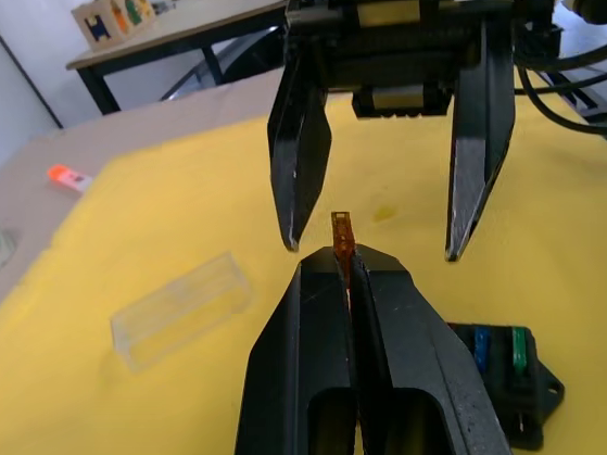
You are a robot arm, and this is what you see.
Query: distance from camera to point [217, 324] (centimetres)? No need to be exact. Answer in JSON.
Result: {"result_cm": 27}
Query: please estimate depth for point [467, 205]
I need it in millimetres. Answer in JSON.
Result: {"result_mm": 110}
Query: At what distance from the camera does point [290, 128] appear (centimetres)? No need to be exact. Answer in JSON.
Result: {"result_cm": 14}
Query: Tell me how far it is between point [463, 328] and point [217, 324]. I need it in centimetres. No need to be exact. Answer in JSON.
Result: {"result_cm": 15}
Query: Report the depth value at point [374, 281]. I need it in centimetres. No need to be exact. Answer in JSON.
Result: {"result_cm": 8}
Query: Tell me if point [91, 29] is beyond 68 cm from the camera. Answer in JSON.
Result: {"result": true}
